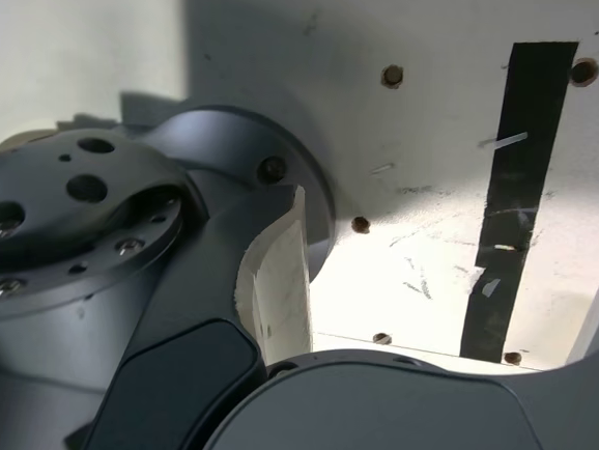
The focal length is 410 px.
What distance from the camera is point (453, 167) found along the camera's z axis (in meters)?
0.167

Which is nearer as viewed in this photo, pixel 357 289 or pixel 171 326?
pixel 171 326

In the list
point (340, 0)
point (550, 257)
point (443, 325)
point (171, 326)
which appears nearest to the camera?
point (171, 326)

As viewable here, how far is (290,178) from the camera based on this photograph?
0.590 ft

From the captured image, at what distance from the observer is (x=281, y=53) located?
16.6 cm

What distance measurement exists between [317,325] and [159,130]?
0.133 m

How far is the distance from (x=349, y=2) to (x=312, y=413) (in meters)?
0.145

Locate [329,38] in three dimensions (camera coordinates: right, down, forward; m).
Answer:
(0.012, -0.072, 0.158)

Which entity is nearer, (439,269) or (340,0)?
(340,0)

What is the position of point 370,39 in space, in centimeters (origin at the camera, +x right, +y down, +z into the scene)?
(2.7, -7.0, 15.4)

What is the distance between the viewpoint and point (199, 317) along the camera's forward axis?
7.4 centimetres

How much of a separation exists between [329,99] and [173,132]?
7.2 centimetres

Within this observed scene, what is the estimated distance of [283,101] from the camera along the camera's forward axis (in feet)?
0.574

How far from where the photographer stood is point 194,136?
0.181 m

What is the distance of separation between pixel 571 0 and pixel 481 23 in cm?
2.7

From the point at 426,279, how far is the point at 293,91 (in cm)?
10.8

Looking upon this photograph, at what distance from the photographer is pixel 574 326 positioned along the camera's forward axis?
18.4 cm

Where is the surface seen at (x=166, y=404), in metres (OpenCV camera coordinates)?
(-0.020, 0.027, 0.060)

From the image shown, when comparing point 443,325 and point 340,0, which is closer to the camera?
point 340,0

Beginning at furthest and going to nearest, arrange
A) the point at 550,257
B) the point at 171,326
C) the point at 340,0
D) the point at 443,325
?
the point at 443,325 > the point at 550,257 > the point at 340,0 > the point at 171,326

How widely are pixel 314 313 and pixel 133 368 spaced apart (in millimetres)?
167

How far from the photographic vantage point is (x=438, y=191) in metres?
0.173

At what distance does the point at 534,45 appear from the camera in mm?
139
